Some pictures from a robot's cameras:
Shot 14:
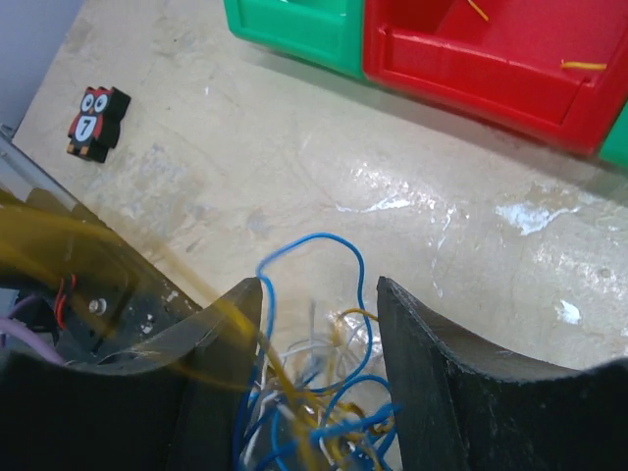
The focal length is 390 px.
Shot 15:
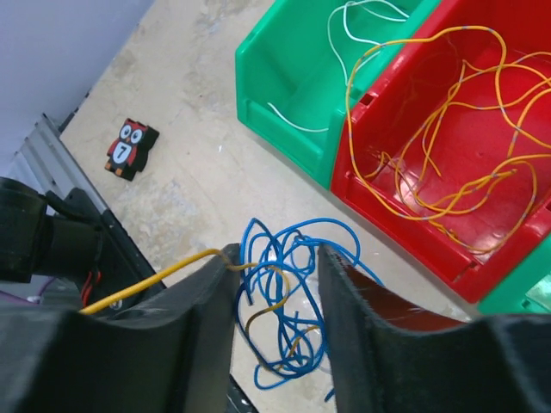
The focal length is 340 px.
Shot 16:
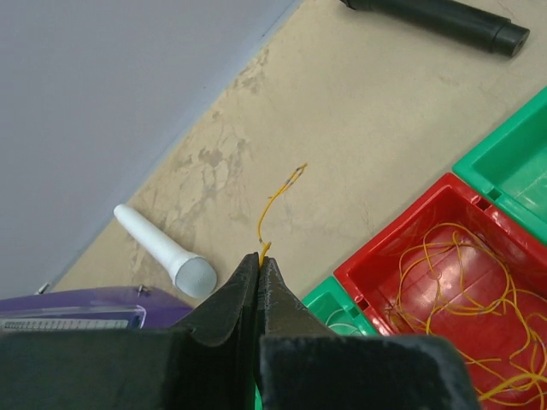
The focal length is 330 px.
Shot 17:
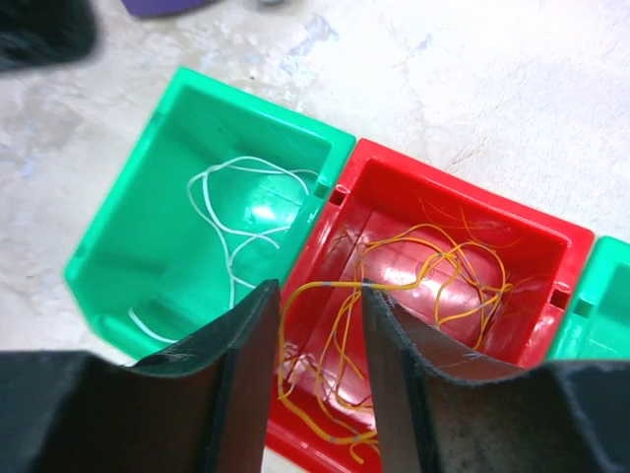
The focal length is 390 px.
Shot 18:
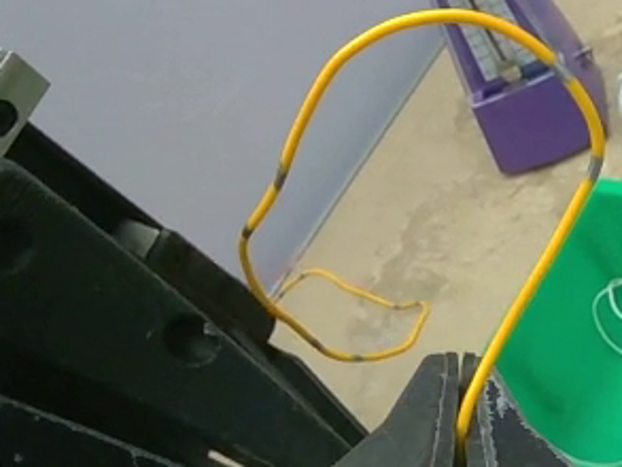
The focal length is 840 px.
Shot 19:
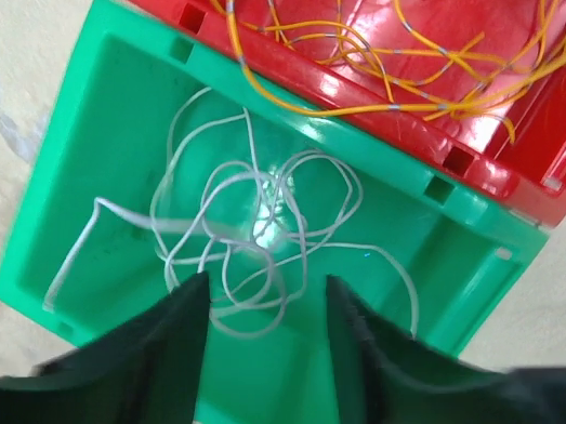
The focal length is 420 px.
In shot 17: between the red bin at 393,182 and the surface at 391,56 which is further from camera surface at 391,56
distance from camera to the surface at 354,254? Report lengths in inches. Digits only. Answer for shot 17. 10.4
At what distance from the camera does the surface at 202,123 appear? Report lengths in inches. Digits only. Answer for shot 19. 8.3
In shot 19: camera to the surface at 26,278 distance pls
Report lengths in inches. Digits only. 6.3
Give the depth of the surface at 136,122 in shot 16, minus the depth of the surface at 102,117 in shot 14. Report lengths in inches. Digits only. 6.4
